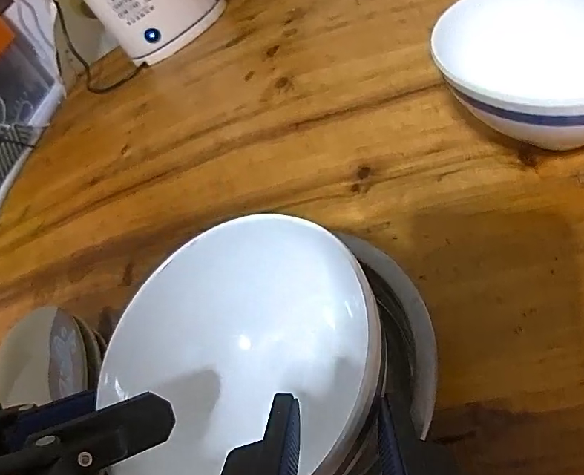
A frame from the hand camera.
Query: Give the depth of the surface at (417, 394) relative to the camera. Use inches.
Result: 5.1
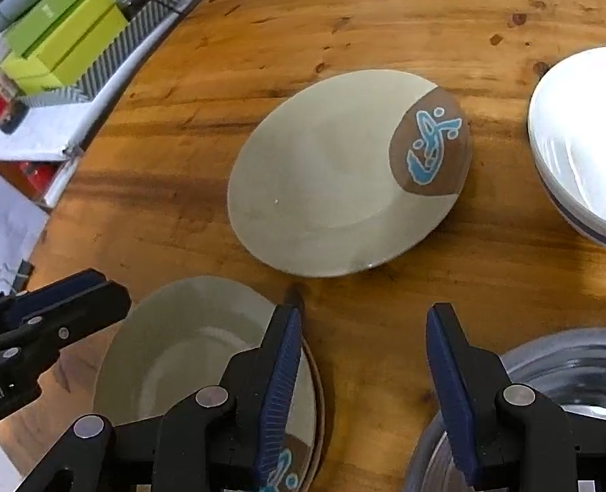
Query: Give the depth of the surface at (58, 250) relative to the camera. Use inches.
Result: 14.1
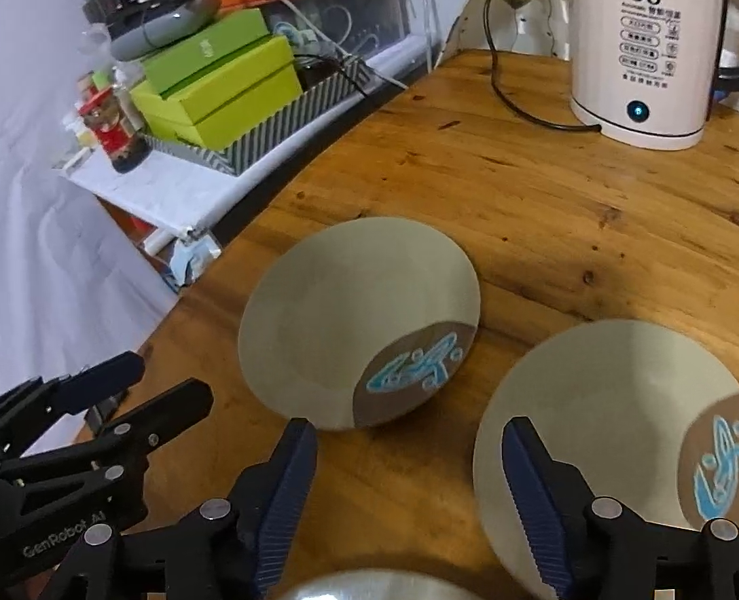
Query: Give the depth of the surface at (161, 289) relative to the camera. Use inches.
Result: 44.4
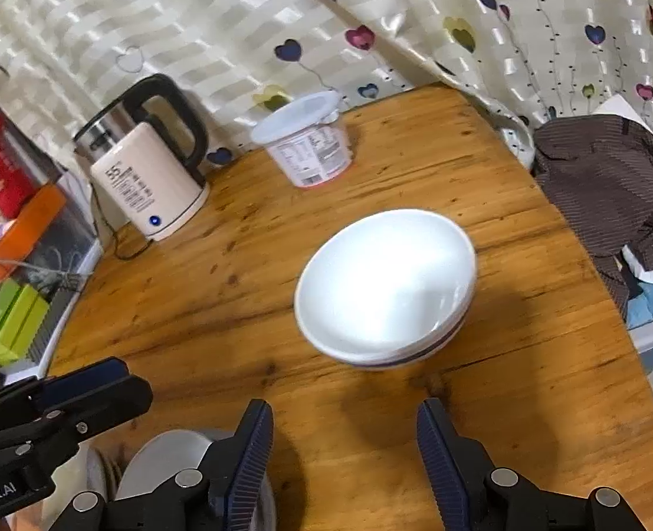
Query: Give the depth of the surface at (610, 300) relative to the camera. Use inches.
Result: 7.4
